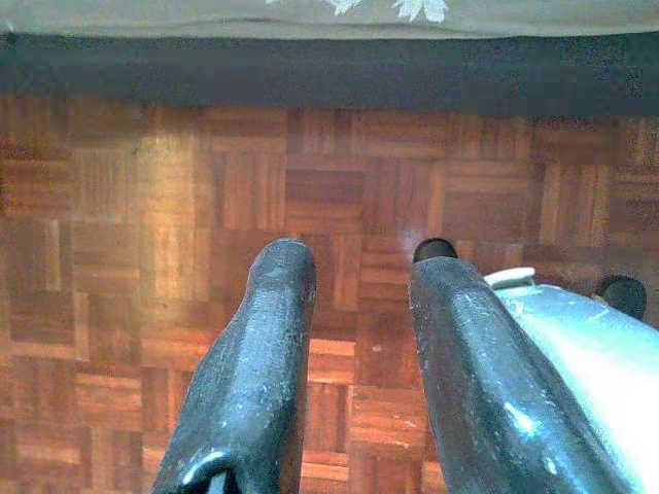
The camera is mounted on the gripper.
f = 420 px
(1) Which is the more faraway one, point (432, 283) or point (381, 58)? Return JSON.
Solution: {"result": "point (381, 58)"}
(2) Estimate depth: the parquet floor @ (123, 207). In centimeters, please. Return JSON.
Solution: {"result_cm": 70.9}
(3) Estimate the true distance between point (355, 163) and the parquet floor @ (123, 207). In centimeters, please. Return JSON.
Solution: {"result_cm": 40.4}
(4) quick check: point (331, 50) or point (85, 143) closer to cam? Return JSON.
Solution: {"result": "point (331, 50)"}
(5) Find the depth of point (40, 313). In centimeters, please. Return JSON.
Solution: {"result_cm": 74.5}
(6) What's the distance from my viewpoint to point (355, 163)? In centimeters, please. Return JSON.
Solution: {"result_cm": 66.7}
(7) How long would a straight line from point (381, 58) to point (331, 50) be? In centimeters, please. Return JSON.
Solution: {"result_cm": 5.4}
(8) Under 200cm from the camera, point (28, 390)? Return JSON.
Solution: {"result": true}
